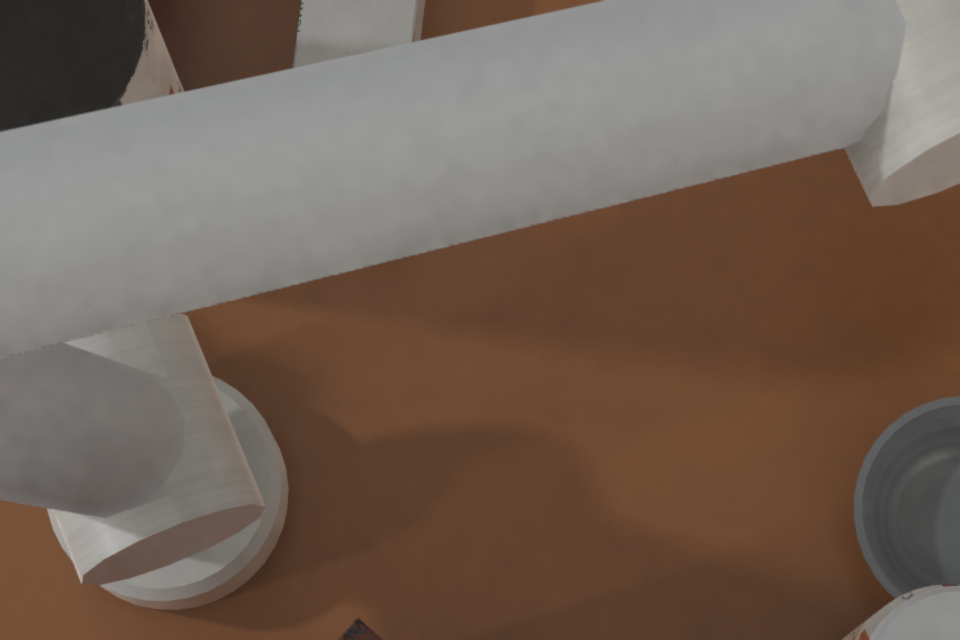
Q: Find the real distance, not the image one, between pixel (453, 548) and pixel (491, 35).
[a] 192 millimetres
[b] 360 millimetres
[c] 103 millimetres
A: b
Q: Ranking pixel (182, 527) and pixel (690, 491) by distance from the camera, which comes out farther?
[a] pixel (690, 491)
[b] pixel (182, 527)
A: a
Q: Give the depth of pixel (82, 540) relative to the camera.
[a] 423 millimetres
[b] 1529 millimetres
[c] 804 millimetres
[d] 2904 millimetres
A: c
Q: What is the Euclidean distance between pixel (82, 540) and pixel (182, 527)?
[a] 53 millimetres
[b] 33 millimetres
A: b
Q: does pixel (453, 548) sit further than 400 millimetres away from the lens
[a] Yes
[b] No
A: a
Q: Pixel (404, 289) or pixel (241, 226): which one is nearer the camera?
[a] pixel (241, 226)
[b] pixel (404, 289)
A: a
